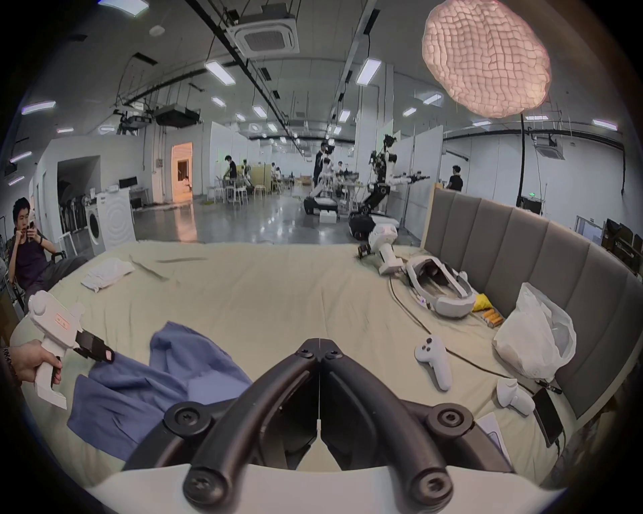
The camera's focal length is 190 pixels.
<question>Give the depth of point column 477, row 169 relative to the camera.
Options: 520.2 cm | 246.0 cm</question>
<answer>520.2 cm</answer>
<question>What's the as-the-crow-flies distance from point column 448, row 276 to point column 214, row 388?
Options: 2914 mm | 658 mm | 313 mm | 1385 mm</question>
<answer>658 mm</answer>
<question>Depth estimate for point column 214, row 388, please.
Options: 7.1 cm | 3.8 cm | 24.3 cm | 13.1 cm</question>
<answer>24.3 cm</answer>
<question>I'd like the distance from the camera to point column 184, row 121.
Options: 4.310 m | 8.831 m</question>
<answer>4.310 m</answer>
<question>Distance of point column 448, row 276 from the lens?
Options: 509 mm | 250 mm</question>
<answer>509 mm</answer>
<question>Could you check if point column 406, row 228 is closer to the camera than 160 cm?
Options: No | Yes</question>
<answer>No</answer>
